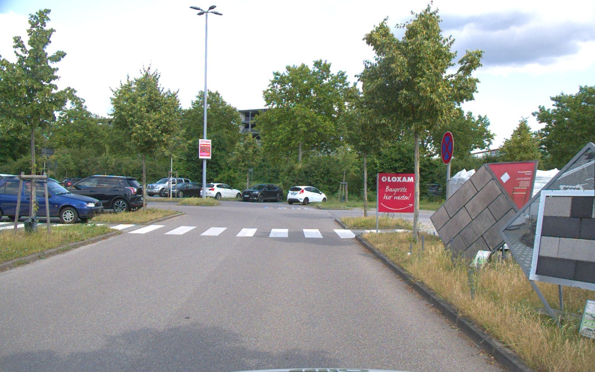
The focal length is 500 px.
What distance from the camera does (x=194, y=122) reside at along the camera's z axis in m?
65.4

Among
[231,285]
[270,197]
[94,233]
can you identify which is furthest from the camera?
[270,197]

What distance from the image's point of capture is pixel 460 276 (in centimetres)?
670

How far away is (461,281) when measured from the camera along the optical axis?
653cm

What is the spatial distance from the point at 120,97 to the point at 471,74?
13195 millimetres

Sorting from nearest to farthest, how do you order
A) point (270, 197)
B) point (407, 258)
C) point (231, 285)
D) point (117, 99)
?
point (231, 285) → point (407, 258) → point (117, 99) → point (270, 197)

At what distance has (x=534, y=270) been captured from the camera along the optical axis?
17.0ft

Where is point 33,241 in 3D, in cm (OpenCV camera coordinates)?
(-541, 112, 1007)

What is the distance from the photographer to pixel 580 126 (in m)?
42.7

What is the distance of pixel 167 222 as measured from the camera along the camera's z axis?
17.7 metres

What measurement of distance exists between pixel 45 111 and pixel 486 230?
29.0 ft

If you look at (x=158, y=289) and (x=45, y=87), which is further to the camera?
(x=45, y=87)

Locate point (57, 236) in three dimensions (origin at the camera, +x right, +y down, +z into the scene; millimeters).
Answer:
(-5351, 1122, 10919)

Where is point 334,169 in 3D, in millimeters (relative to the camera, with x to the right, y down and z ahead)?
(3136, -1258, 48426)

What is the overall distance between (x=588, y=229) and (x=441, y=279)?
2.29 m

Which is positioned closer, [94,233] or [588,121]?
[94,233]

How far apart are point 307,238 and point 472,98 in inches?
213

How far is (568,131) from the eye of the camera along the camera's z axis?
4293 cm

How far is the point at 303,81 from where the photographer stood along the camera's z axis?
59.1 metres

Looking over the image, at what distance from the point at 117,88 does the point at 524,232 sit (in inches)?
709

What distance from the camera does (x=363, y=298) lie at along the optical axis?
6.63 m

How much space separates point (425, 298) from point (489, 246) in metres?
1.48
